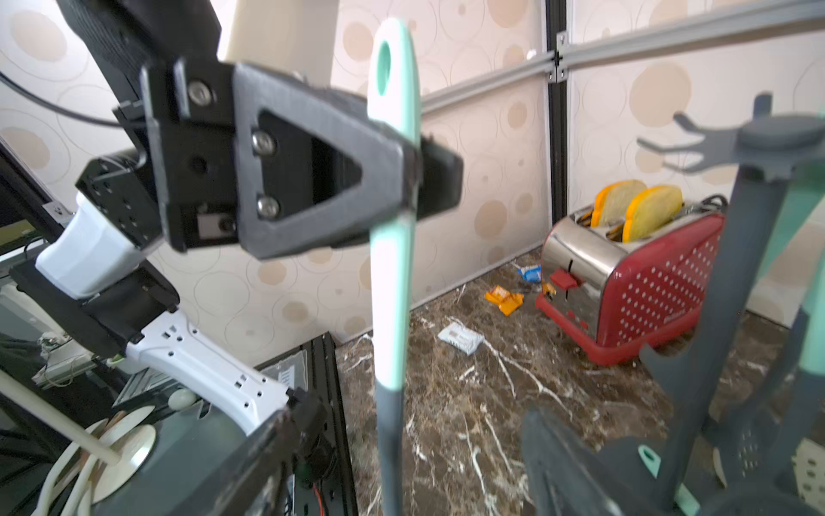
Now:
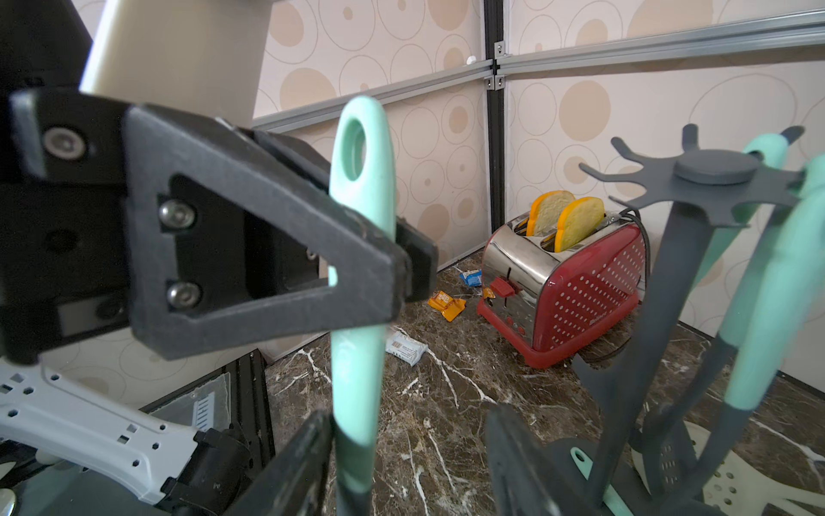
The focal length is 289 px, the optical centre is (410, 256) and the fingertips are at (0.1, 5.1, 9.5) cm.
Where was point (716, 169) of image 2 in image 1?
[782, 132]
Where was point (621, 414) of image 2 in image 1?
[691, 398]
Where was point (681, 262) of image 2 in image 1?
[751, 232]
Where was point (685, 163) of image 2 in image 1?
[751, 130]
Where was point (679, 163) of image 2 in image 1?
[744, 130]
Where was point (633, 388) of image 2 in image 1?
[704, 371]
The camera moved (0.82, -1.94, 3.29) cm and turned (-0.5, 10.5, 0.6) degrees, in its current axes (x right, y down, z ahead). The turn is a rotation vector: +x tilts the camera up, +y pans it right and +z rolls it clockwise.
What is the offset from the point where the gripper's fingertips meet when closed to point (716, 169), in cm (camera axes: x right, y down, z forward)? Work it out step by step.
Match in image 1: (782, 132)
Lens distortion: small
With the camera's turn undone = (782, 132) rotated by (0.5, -10.5, -0.6) degrees = (667, 149)
Parallax in x = 667 - 716 = -49 px
Pixels from centre = 667 - 410 = 257 px
Depth = (focal length * move right - pixels from centre * move ahead) / parallax = (289 * 0.82 - 257 * 3.29) / (-49) = (236.98 - 845.53) / (-49) = -608.55 / (-49) = 12.4 cm
Right of the camera ~ 13.2 cm
Down from the camera ~ -3.5 cm
From the fingertips = (right, down, depth) - fingertips = (13.2, -3.5, 12.4) - (0.1, 5.1, 9.5) = (13.1, -8.6, 2.9) cm
Between the fingers? no
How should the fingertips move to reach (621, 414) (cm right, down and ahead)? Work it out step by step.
Match in image 1: (691, 398)
Lens distortion: small
With the camera's turn undone = (691, 398) rotated by (0.5, -10.5, -0.6) degrees = (603, 373)
Parallax in y = 373 - 414 = -41 px
Pixels from centre = 373 - 256 = 117 px
Depth = (focal length * move down - pixels from centre * move ahead) / parallax = (289 * (-1.94) - 117 * 3.29) / (-41) = (-560.66 - 384.93) / (-41) = -945.59 / (-41) = 23.1 cm
Right of the camera ~ 16.9 cm
Down from the camera ~ 11.8 cm
From the fingertips = (right, down, depth) - fingertips = (16.9, 11.8, 23.1) - (0.1, 5.1, 9.5) = (16.8, 6.7, 13.6) cm
Between the fingers? no
